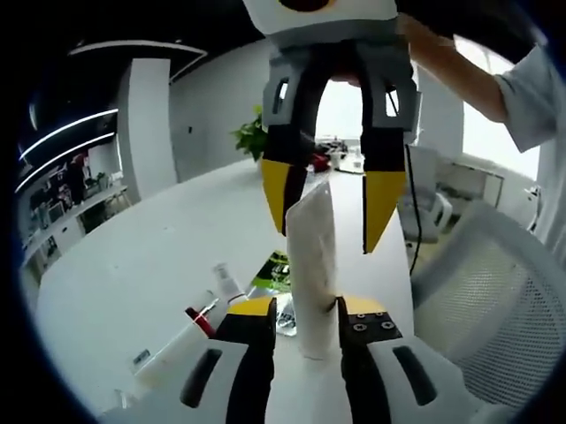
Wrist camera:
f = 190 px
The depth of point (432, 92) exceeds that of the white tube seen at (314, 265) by 1301 millimeters.
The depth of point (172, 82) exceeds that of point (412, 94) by 2079 millimeters.
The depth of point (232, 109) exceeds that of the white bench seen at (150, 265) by 1859 millimeters.
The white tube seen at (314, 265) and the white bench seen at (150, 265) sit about 407 millimeters from each other.
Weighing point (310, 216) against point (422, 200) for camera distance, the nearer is point (310, 216).
